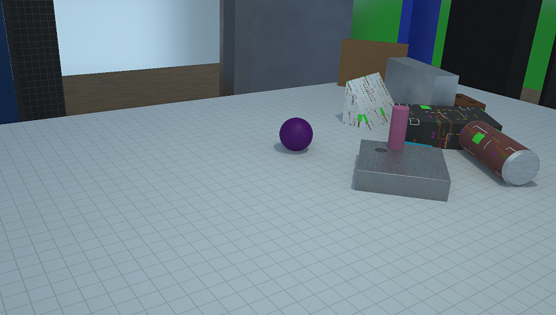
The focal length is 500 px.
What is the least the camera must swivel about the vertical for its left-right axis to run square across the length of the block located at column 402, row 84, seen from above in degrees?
~18°
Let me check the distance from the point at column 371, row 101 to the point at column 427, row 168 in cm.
~29.0 cm
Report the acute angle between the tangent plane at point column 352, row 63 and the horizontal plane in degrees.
~90°
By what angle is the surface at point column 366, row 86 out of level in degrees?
~53°
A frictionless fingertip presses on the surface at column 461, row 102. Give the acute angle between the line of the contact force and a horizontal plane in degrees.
~88°
